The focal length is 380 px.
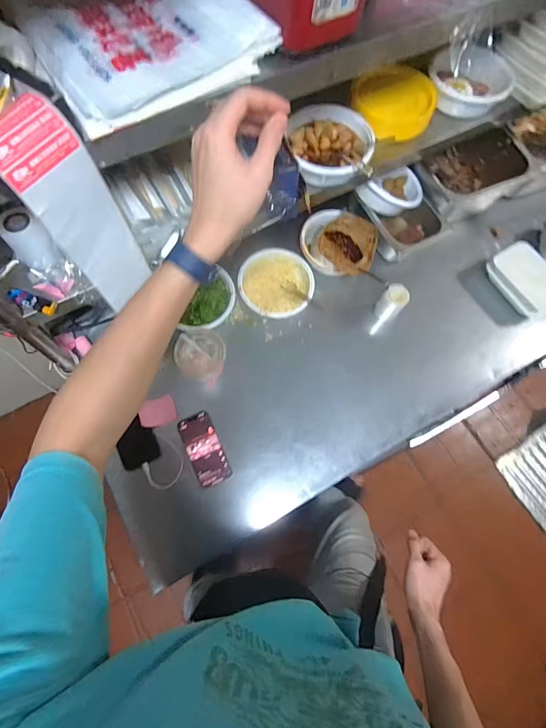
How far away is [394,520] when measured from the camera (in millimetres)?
1689

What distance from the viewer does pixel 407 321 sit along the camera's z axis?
926 mm

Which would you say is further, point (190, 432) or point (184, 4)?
point (190, 432)

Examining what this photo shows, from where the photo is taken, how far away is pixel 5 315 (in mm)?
556

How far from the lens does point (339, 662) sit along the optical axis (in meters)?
0.438

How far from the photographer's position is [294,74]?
1.557 feet

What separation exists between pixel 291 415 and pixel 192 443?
0.760 feet

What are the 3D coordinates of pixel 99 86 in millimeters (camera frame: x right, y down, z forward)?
(-193, -307, 393)

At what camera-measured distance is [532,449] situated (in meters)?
1.766

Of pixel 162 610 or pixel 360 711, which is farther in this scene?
pixel 162 610

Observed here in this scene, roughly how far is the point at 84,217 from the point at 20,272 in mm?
331

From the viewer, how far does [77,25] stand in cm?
41.5

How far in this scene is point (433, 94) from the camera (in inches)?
29.24

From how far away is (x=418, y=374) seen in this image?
35.75 inches

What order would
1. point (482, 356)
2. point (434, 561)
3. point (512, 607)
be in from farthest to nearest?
point (512, 607), point (482, 356), point (434, 561)

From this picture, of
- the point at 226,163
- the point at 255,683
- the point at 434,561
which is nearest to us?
the point at 226,163

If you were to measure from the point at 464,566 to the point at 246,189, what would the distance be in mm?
1805

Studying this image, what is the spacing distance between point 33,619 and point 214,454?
0.531 meters

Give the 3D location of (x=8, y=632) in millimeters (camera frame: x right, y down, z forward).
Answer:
(-164, 165, 232)

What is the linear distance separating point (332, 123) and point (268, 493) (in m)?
0.759

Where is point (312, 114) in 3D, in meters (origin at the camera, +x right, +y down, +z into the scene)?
(0.076, -0.490, 0.723)

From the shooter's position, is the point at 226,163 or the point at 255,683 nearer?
the point at 226,163

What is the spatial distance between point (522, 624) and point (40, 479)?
6.044 feet
